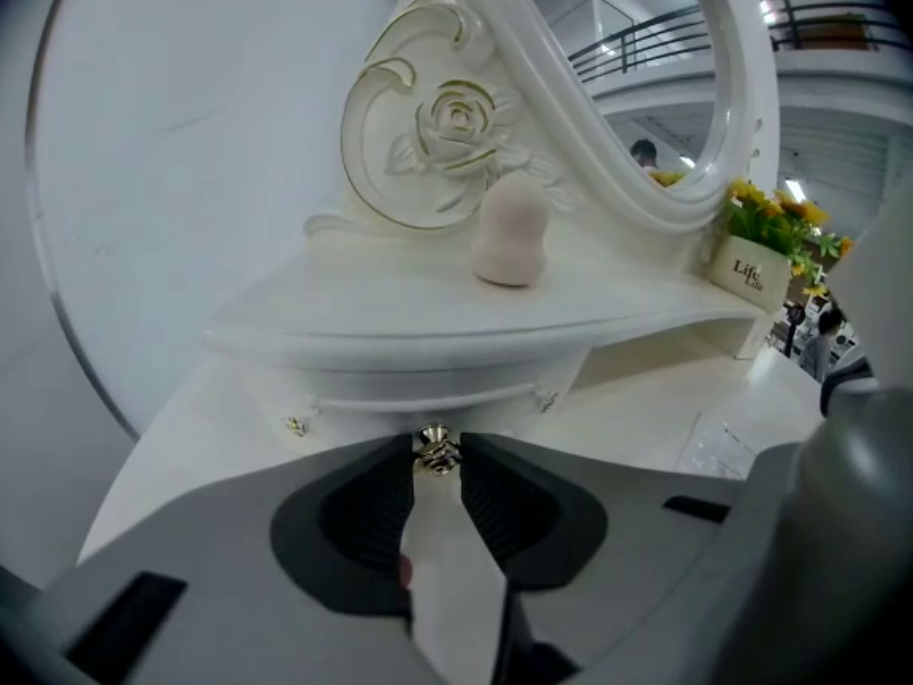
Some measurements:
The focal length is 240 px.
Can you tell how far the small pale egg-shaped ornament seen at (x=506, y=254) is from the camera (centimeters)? That's 11.3 cm.
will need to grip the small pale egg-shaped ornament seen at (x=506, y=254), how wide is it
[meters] About 0.032 m across.
